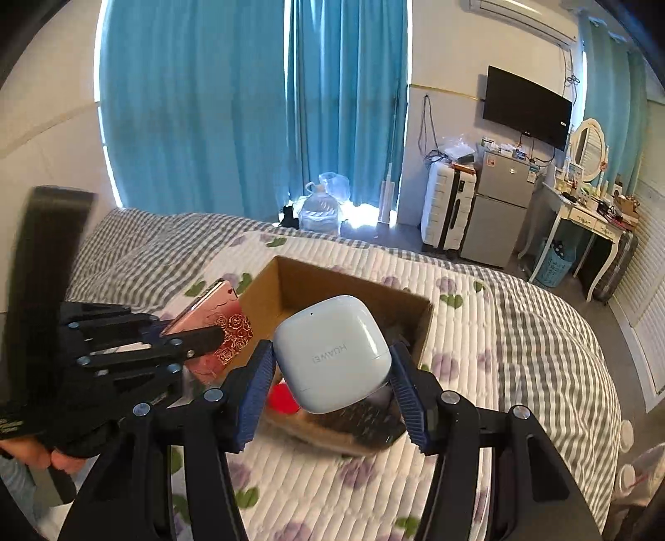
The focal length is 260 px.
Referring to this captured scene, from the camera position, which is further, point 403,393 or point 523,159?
point 523,159

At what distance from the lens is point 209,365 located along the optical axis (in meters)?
0.179

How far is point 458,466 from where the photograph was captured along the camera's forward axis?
0.045 meters

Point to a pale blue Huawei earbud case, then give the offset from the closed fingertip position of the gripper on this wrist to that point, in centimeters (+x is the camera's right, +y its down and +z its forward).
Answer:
(332,353), offset (-0.1, -0.6, -2.7)

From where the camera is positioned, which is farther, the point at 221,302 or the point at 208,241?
the point at 208,241

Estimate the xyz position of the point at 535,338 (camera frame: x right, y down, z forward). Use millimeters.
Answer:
(343, 100, 325)

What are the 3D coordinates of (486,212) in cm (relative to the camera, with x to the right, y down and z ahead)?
(101.2, -44.2, 142.6)

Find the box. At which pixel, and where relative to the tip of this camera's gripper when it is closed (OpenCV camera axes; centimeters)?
[299, 274], offset (-4.6, -4.4, 22.4)

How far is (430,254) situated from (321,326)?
1816mm

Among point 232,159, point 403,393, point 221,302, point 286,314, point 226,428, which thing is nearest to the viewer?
point 226,428

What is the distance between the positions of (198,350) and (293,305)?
260mm

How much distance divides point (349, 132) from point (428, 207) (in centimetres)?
89.0

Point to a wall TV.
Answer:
(525, 106)

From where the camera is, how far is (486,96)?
118.9 centimetres

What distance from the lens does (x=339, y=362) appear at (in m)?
0.102

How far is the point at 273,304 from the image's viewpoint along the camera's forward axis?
381mm

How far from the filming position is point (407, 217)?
6.822 feet

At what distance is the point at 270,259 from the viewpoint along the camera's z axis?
498mm

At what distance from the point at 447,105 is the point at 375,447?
2020 mm

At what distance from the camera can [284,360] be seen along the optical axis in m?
0.104
